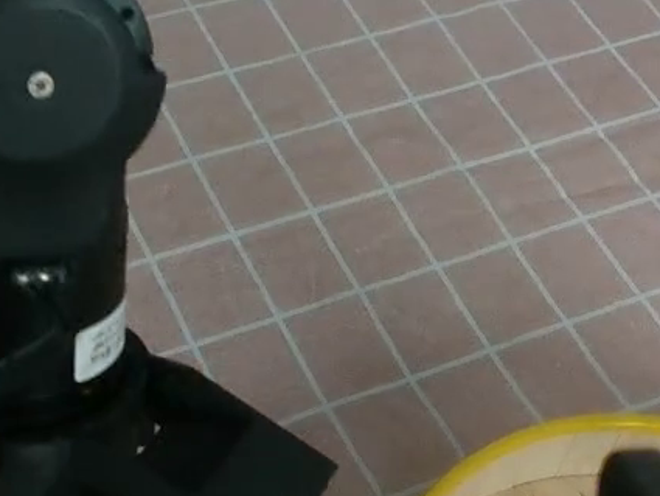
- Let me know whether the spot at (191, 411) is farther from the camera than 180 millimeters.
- yes
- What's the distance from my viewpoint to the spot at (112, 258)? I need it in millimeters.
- approximately 352 millimeters
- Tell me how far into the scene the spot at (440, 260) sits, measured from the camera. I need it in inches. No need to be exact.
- approximately 26 inches
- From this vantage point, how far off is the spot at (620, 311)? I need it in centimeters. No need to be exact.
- approximately 64 centimeters
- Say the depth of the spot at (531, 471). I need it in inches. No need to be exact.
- approximately 21 inches
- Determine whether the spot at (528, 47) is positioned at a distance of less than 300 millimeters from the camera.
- no
